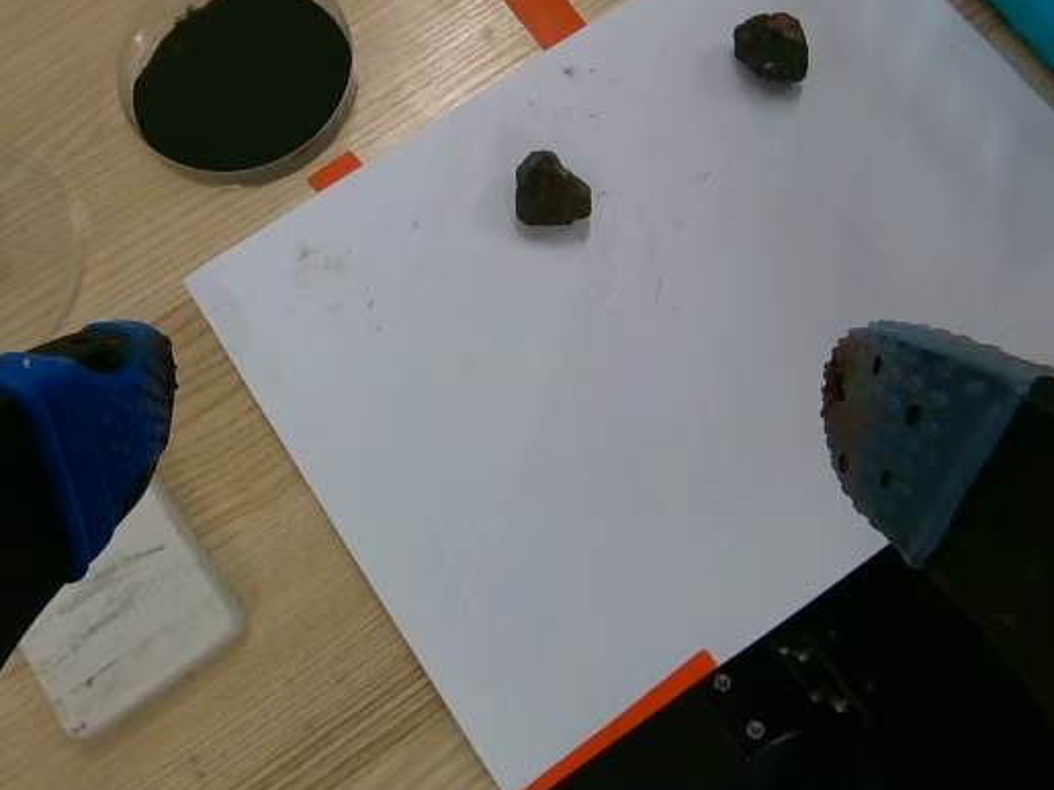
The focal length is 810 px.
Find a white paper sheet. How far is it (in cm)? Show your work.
Position in the image: (555, 432)
Edge pixels: (346, 540), (1042, 100)
Span in pixels = √((1042 − 346)² + (540 − 100)²) = 823 px
Real span ≈ 29.8 cm
Distance from the camera = focal length × real span / span in pixels = 810 × 29.8 / 823 = 29.3 cm
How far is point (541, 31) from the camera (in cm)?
30.7
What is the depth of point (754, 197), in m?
0.289
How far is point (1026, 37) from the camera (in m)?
0.291
